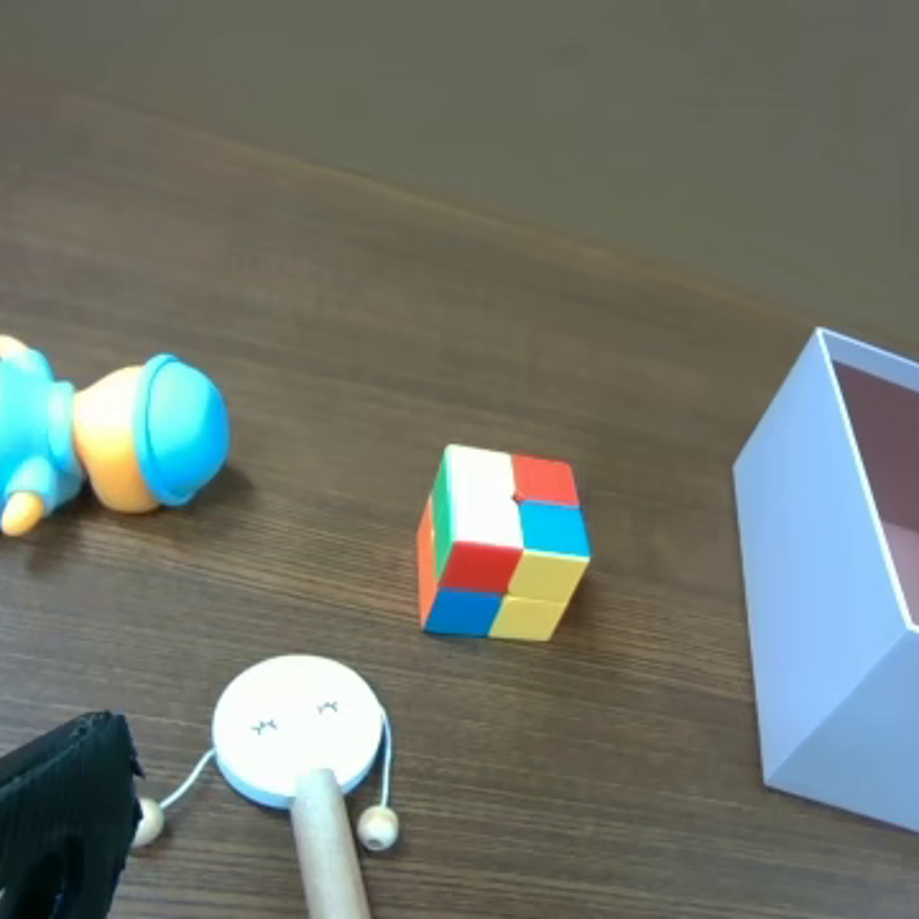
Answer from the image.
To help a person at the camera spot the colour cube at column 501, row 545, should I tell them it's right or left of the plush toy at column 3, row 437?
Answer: right
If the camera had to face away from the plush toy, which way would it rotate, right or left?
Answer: right
